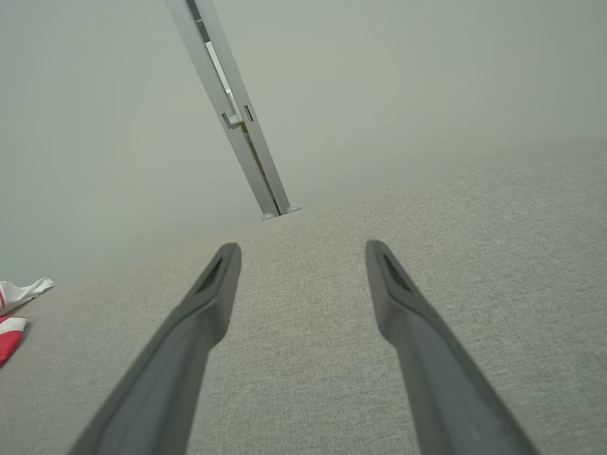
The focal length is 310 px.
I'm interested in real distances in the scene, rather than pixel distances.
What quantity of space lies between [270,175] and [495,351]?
0.62 meters

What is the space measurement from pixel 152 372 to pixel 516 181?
417 millimetres

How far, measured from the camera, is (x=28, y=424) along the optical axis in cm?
27.3

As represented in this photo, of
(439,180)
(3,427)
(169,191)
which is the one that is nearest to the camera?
(3,427)

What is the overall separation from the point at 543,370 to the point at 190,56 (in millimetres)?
720

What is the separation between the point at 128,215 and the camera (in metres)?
0.81

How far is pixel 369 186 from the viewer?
2.515 feet

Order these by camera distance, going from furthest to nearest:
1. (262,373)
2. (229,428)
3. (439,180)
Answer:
(439,180), (262,373), (229,428)

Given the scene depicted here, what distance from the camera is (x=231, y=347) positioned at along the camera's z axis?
274 millimetres

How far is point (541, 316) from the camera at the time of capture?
21.9 cm

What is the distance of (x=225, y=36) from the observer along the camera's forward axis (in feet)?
1.99

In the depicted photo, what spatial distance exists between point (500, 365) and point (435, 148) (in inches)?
23.91

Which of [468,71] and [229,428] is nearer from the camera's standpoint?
[229,428]

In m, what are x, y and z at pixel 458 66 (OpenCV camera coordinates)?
(0.312, -0.324, 0.632)

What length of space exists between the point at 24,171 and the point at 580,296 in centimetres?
106.5

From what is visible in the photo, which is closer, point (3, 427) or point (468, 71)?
point (3, 427)

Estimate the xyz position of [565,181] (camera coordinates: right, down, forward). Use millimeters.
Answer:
(282, -50, 339)

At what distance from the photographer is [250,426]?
0.21m

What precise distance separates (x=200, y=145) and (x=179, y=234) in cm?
26.2

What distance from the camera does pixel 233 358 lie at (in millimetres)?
263

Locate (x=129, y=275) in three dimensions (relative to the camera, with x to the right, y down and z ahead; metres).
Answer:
(-0.267, 0.075, 0.467)

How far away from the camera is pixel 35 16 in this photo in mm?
582

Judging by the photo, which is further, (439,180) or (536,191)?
(439,180)
